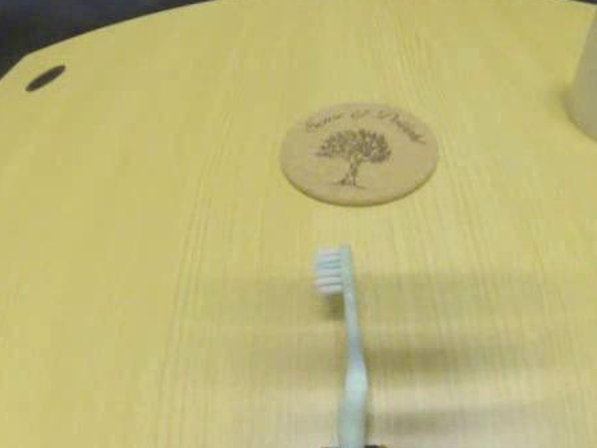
Query: Edge to edge, how wide is the round cork coaster? Use a full sentence.
Result: Side to side, the width of the round cork coaster is about 9.9cm.
Query: Where along the depth axis is the white toothbrush @ <335, 284>, counting from the camera? Use a full sentence.
Result: From where the picture was taken, the white toothbrush @ <335, 284> is about 18.3cm away.
